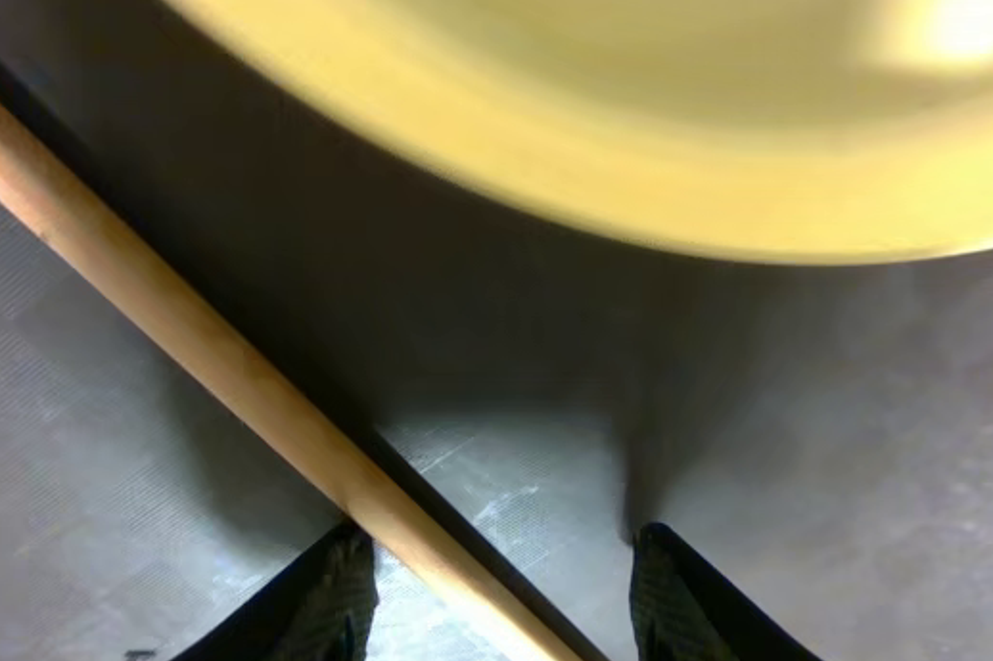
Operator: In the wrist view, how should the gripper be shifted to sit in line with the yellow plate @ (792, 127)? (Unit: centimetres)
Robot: right 4 centimeters and up 6 centimeters
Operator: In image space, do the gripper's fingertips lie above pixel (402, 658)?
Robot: yes
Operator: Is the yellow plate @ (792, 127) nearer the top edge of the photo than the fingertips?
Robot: yes
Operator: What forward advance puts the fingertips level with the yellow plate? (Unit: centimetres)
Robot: 1 centimeter
